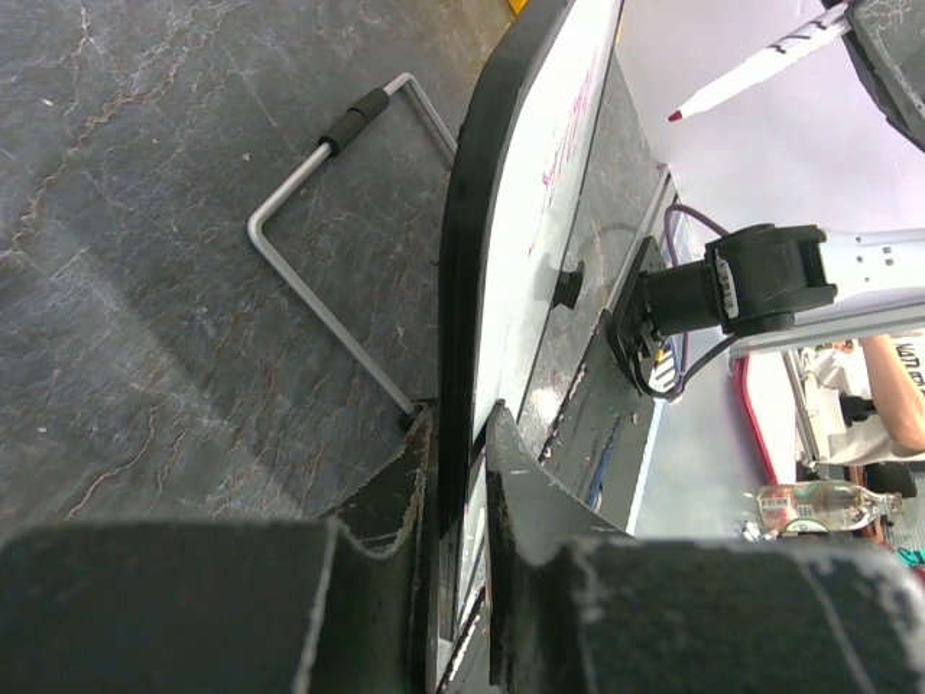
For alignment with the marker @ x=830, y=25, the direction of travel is right.
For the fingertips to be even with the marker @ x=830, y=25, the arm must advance 5.4 inches.
